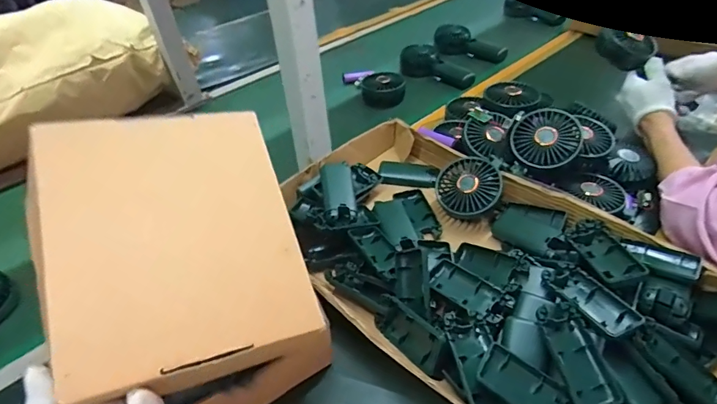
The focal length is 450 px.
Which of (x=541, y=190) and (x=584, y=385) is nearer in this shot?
(x=584, y=385)

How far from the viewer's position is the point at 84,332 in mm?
279

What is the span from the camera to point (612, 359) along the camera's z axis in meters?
0.433

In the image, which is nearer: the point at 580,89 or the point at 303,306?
the point at 303,306

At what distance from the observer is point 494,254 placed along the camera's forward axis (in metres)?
0.524

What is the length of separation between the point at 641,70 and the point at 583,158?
0.736ft

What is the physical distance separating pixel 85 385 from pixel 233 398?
0.496 ft

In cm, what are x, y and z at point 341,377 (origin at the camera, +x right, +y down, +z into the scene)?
(-1.7, 18.2, 46.3)

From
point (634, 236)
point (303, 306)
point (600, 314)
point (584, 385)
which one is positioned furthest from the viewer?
point (634, 236)

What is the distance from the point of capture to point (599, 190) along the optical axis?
59.6 centimetres

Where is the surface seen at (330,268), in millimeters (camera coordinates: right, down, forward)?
(-34, 82, 550)

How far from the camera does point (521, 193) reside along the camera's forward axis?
0.609m

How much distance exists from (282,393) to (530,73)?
82.7 cm

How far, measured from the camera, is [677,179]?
0.569m

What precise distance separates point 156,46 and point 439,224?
673mm

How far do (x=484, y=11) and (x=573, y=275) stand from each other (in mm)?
973

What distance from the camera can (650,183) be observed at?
2.044 feet

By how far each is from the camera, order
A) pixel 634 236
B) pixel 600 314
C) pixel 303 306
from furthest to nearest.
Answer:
pixel 634 236 → pixel 600 314 → pixel 303 306

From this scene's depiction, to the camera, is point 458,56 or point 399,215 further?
point 458,56

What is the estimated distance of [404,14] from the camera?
1.251 metres

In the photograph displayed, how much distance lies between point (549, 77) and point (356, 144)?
52.6 centimetres

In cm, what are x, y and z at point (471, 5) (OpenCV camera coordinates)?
(31.7, -55.1, 125.6)

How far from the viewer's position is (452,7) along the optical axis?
1.254 meters
